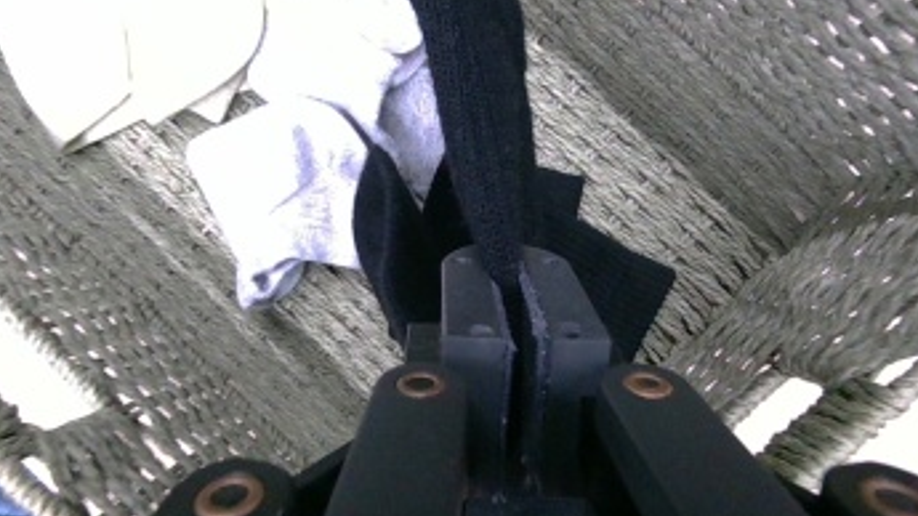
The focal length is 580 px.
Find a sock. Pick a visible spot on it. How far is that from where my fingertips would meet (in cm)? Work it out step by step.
Where the fingertips would meet: at (494, 291), depth ≈ 11.2 cm
Sock: at (275, 163), depth ≈ 22.9 cm
Ahead = object depth - fingertip depth = 22.9 - 11.2 = 11.7 cm
Right of the fingertips ≈ -7.7 cm
Down from the fingertips ≈ -4.4 cm
Straight-line distance = √(ahead² + right² + down²) = √(11.7² + (-7.7)² + (-4.4)²) = 14.7 cm
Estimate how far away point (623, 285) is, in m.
0.240
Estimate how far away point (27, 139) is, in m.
0.264
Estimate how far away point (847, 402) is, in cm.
14.2
